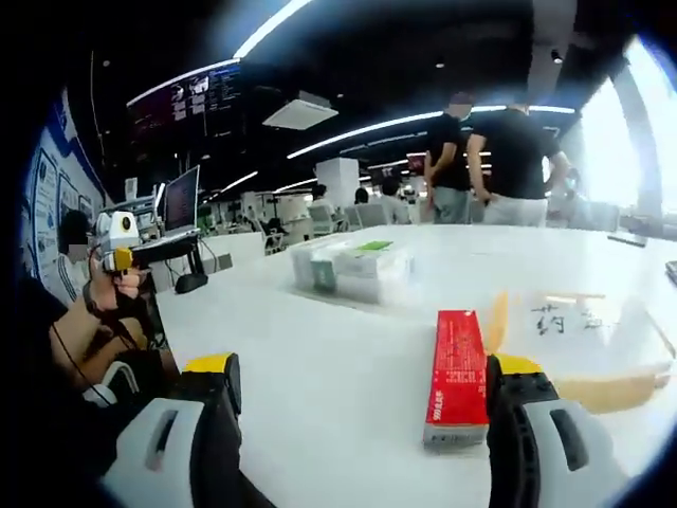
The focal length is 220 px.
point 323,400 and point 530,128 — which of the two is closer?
point 323,400

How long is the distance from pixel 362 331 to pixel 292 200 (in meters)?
5.08

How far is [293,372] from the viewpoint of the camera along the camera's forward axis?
0.591 ft

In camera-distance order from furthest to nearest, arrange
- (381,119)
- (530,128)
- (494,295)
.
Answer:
(381,119) → (530,128) → (494,295)

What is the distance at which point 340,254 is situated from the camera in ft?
1.12

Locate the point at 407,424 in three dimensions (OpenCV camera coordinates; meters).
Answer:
(0.031, 0.111, 0.116)

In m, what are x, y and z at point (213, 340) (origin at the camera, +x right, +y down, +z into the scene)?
(-0.191, 0.107, 0.228)

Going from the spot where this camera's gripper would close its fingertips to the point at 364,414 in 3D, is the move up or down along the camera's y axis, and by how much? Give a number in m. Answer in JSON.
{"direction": "down", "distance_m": 0.055}

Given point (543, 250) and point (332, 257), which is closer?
point (332, 257)

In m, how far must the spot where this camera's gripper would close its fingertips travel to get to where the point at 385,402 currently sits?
0.05

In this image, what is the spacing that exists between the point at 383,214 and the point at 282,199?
10.460 ft

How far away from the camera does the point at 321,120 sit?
3.21m

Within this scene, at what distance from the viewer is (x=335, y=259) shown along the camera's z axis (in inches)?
13.58

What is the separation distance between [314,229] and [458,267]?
3457mm

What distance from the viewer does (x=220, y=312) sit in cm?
31.0

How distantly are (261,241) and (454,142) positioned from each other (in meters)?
1.91

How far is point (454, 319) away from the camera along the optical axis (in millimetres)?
198

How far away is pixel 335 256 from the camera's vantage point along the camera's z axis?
347mm

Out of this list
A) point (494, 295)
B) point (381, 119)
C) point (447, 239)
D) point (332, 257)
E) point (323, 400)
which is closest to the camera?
point (323, 400)

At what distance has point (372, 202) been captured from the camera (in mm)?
2631

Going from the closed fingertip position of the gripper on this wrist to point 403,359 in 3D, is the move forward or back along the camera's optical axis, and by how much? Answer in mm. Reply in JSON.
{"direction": "forward", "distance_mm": 61}

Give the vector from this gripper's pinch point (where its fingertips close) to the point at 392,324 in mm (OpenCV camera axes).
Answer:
(25, 23, 125)

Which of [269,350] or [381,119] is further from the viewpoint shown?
[381,119]

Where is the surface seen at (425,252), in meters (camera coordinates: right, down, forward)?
(0.169, -0.013, 0.576)

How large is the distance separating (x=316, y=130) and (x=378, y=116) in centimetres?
123.8

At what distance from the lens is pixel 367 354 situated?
20.2 cm

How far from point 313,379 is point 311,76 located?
10.790 feet
